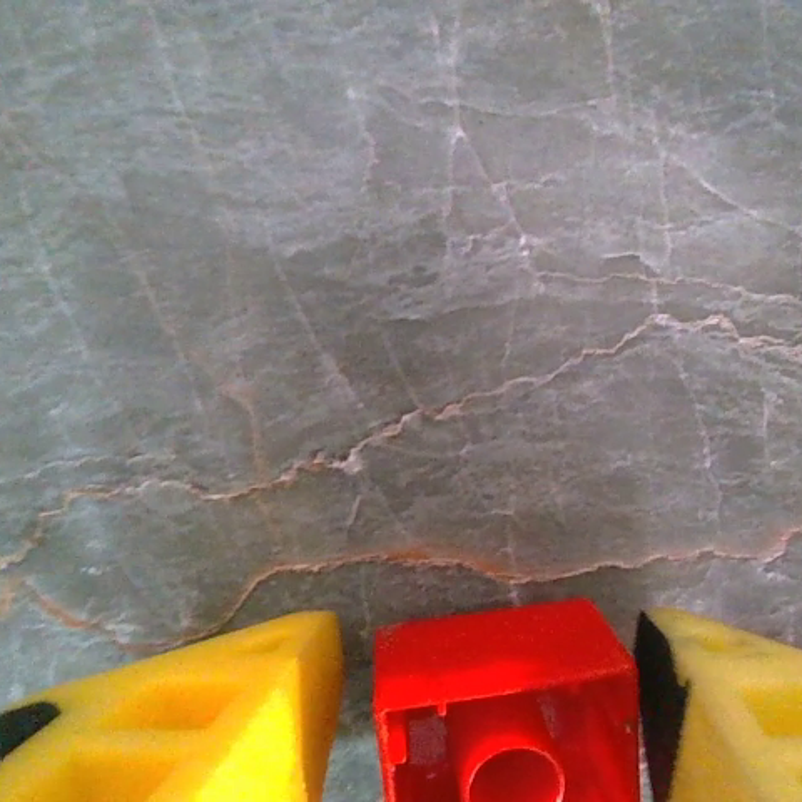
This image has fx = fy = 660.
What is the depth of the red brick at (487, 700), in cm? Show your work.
Actual size ≈ 3.1 cm
Edge pixels: (375, 700), (637, 700)
Apparent size = 637 - 375 = 262 px
Depth = focal length × actual size / apparent size = 660 × 3.1 / 262 = 7.8 cm
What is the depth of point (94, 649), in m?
0.09
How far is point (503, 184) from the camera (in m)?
0.09
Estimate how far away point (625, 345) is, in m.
0.10
